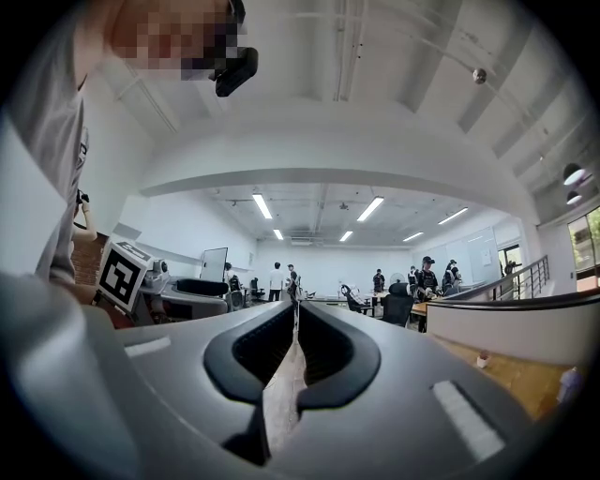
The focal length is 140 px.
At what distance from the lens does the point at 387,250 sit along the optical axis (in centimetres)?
550.3

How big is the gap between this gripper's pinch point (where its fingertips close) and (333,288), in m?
5.63

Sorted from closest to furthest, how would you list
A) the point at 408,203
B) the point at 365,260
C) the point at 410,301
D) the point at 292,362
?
the point at 410,301
the point at 292,362
the point at 408,203
the point at 365,260

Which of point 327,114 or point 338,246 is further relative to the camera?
point 338,246

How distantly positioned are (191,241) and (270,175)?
2.96 m

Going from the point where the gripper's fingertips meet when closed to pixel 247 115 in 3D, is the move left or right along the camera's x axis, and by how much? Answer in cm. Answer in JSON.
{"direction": "left", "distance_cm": 67.0}

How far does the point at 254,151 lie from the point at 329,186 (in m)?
2.67

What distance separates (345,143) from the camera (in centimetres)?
126.3

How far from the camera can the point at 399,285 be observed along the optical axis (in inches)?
64.59

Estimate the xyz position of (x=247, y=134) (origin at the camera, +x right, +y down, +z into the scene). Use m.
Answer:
(-0.574, -1.154, 1.367)

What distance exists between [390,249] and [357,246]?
1.56m

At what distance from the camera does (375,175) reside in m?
1.21

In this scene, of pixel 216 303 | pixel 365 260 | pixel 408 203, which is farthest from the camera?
pixel 365 260

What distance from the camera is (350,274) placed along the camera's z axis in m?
5.32

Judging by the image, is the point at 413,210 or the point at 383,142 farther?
the point at 413,210

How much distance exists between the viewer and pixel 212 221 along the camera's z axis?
370.4cm

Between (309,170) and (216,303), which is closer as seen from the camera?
(216,303)

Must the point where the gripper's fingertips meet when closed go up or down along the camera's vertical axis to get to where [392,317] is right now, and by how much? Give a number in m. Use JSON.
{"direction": "down", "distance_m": 1.038}

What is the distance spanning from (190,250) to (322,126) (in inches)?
144.35

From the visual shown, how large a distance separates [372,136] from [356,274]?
5031 mm

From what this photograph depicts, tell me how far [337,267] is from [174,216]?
17.637ft

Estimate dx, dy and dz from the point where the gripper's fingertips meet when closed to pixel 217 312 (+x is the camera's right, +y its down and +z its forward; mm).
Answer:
(-91, 41, 41)

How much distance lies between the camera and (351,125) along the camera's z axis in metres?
1.35

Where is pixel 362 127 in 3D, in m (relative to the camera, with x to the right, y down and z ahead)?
(0.749, -1.276, 1.341)

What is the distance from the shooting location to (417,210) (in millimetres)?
4409

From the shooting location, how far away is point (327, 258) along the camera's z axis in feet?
18.06

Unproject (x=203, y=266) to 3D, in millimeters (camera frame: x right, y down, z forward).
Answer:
(-2282, 751, 3020)
